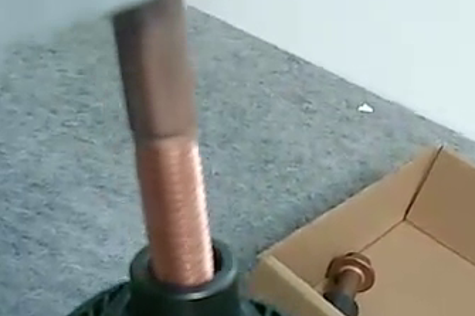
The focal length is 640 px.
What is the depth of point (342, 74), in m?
0.503
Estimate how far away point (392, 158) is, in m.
0.416
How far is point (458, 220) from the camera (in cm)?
33.7
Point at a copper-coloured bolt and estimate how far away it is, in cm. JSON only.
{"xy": [349, 272], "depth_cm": 29.4}
